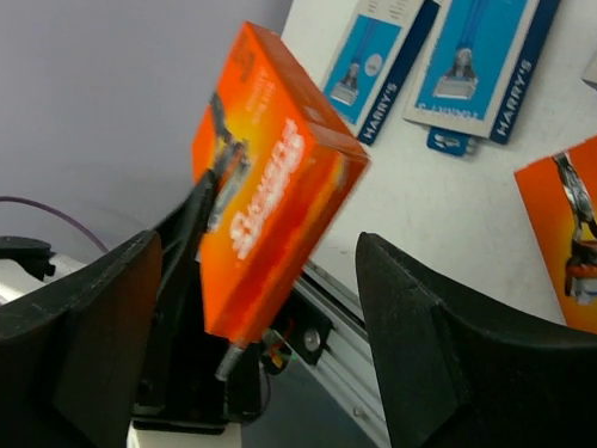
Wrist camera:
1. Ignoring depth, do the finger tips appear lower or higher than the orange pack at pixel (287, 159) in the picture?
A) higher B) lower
B
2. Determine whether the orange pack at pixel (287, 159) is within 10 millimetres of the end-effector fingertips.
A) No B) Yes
A
